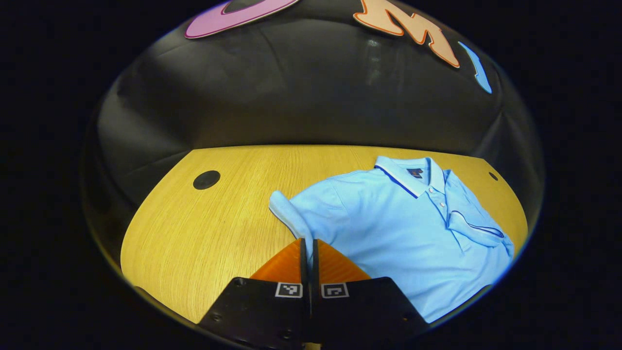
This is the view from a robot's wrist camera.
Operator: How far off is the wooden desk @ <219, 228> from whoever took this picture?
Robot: 16.5cm
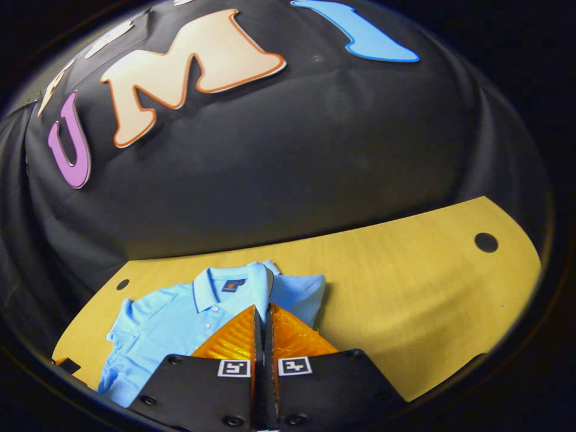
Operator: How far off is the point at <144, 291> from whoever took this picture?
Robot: 32.4cm
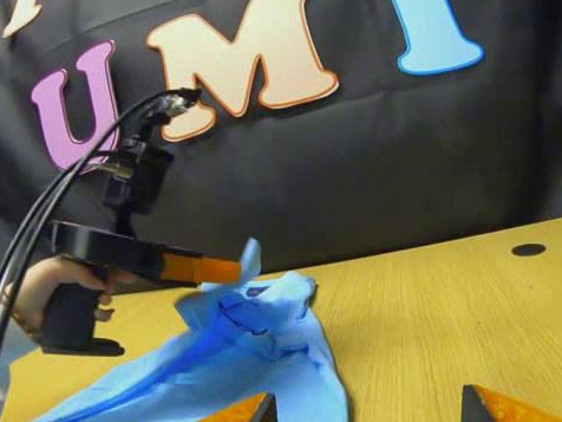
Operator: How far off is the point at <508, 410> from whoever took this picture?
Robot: 9.6cm
